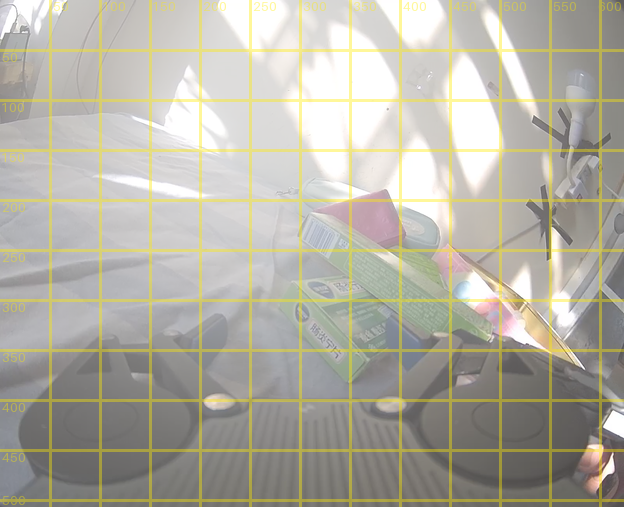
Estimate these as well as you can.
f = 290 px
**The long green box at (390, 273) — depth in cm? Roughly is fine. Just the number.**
22

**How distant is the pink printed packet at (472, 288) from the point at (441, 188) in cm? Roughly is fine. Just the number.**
22

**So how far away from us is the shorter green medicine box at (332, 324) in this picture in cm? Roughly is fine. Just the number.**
18

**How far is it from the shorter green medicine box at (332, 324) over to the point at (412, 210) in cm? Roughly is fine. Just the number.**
32

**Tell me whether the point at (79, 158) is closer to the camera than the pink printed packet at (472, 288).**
yes

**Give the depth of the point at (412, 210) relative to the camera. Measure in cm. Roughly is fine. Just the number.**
44

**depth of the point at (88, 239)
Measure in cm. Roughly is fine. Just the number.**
16

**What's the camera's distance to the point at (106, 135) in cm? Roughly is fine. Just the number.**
31

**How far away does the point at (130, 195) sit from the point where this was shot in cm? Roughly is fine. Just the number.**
23

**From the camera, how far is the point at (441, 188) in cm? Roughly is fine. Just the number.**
51

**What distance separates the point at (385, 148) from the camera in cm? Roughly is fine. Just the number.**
48

